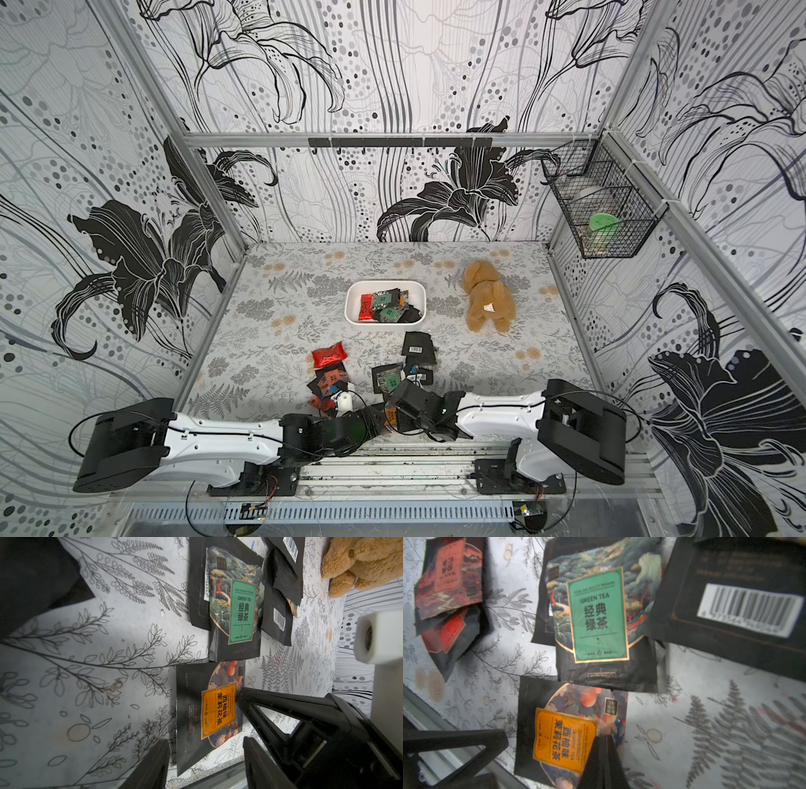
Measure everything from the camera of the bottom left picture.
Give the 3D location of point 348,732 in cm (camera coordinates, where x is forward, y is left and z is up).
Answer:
(10.3, -10.5, -4.7)

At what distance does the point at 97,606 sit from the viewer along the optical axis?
0.243 ft

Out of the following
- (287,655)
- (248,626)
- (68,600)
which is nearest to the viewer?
(68,600)

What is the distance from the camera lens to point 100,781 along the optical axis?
0.268 ft

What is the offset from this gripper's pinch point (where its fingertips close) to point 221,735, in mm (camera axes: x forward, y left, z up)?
(45, -17, -16)

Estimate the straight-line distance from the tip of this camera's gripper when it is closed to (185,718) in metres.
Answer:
0.023

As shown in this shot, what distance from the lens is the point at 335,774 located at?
10.8 centimetres

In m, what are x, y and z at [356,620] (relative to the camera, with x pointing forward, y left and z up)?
(0.527, -0.568, 0.154)

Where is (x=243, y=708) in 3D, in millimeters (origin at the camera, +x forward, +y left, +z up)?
(151, -43, -44)

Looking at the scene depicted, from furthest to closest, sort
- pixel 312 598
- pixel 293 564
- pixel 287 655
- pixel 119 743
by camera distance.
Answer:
pixel 312 598 > pixel 287 655 > pixel 293 564 > pixel 119 743

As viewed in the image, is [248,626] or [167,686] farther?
[248,626]

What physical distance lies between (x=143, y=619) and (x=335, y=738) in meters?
0.158

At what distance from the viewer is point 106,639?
3.06 inches

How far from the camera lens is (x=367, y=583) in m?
0.310

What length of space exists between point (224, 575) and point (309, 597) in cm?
25.6

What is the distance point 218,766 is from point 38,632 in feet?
0.550

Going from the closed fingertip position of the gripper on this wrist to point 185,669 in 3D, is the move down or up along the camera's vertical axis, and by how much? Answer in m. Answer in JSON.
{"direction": "up", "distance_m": 0.046}

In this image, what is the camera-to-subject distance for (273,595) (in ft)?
0.547

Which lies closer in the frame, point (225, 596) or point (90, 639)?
point (90, 639)

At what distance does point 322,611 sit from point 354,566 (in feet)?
0.298

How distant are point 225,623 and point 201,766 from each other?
0.124 meters

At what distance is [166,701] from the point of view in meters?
0.103

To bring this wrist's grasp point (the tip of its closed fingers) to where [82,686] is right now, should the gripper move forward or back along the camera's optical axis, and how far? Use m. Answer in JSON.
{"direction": "back", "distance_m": 0.022}

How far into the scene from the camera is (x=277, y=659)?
212 mm

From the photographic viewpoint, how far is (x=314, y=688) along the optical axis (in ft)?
1.169

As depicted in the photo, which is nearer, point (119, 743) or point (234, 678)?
point (119, 743)

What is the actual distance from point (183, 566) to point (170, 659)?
0.209ft
